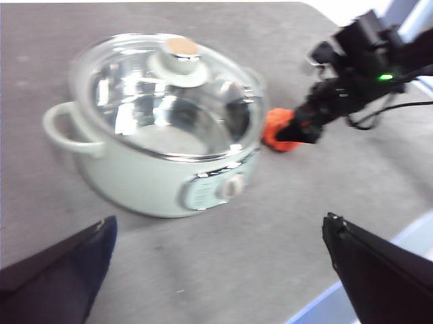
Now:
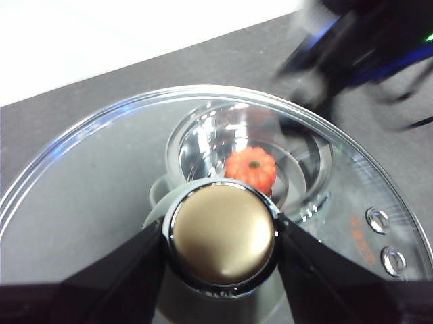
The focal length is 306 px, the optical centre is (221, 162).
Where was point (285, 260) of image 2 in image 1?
on the gripper
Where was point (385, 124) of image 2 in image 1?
hidden
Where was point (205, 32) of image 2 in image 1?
out of view
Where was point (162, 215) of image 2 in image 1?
moved
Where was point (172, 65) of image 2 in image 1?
[90, 14]
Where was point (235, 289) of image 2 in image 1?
moved
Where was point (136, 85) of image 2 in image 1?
[41, 24]
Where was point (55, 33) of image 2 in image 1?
out of view
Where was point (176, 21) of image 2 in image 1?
out of view
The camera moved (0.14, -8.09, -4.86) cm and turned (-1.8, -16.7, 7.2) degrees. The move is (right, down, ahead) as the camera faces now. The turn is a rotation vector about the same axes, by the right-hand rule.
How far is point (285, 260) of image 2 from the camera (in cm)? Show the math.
In image 1: it moves with the camera, so can't triangulate
Estimated depth ≈ 10.9 cm
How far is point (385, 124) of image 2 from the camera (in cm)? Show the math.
In image 1: hidden, so can't triangulate
Estimated depth ≈ 64.0 cm
